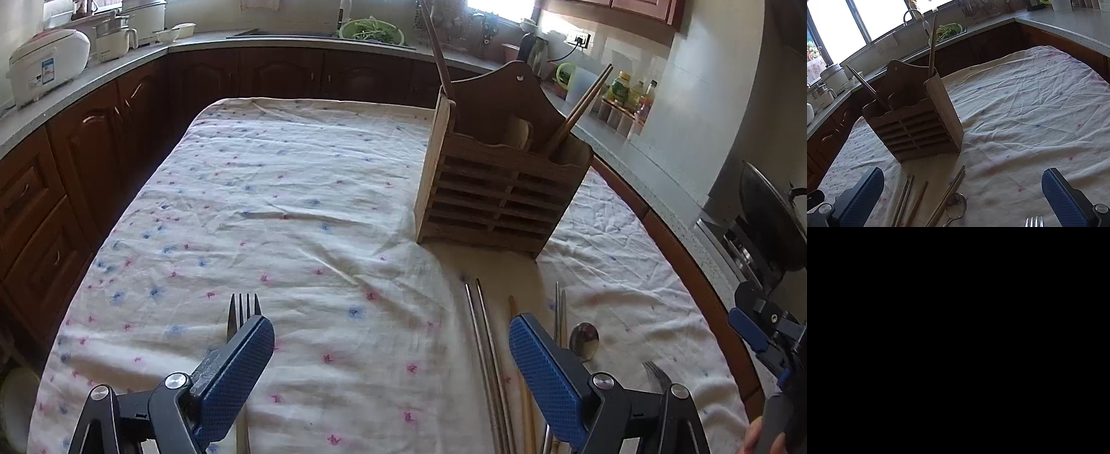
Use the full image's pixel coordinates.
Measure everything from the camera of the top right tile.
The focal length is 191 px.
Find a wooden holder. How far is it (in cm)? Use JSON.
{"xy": [914, 121], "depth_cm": 31.1}
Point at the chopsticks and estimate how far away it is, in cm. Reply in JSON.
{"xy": [908, 225], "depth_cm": 23.5}
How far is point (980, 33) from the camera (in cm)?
120.8
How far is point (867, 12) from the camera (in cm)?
177.5
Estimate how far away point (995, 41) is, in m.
1.229
